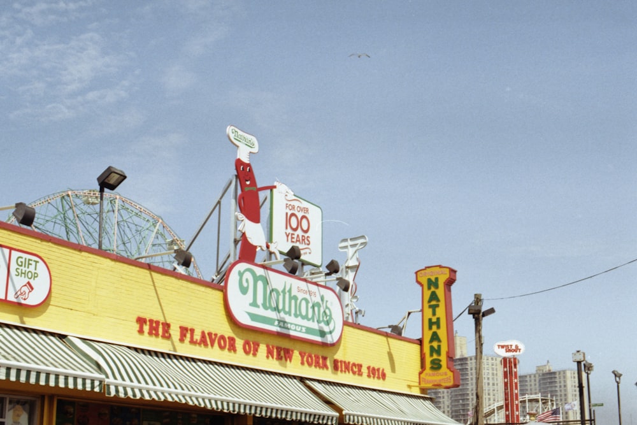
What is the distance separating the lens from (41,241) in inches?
574

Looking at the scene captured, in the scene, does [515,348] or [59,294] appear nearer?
[59,294]

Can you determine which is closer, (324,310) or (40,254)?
(40,254)

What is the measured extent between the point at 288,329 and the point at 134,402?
5.01m

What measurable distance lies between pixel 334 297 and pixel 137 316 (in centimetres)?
740

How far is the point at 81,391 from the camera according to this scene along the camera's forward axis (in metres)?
14.9

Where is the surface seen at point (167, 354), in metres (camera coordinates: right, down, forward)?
(-3.05, 2.87, 16.89)

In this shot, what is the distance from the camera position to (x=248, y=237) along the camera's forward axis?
21.2 m

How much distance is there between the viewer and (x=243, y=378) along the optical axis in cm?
1809

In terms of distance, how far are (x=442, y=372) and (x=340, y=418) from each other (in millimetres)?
6423

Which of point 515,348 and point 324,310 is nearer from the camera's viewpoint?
point 324,310

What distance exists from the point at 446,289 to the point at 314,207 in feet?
15.8

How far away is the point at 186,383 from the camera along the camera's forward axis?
15.4 m

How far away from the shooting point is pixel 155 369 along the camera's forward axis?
15.4 metres

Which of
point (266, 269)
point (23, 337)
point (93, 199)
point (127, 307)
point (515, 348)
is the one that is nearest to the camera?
point (23, 337)

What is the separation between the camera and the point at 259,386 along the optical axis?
18.0m

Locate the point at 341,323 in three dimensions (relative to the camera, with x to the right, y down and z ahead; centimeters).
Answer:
(63, 300, 2258)

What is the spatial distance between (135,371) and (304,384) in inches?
265

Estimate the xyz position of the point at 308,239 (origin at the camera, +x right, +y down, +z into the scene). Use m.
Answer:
(-0.29, 0.77, 24.17)

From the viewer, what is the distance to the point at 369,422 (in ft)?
65.8

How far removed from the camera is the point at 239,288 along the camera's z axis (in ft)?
63.0

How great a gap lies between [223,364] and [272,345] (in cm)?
194

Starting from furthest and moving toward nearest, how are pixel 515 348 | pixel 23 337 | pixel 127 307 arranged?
pixel 515 348, pixel 127 307, pixel 23 337
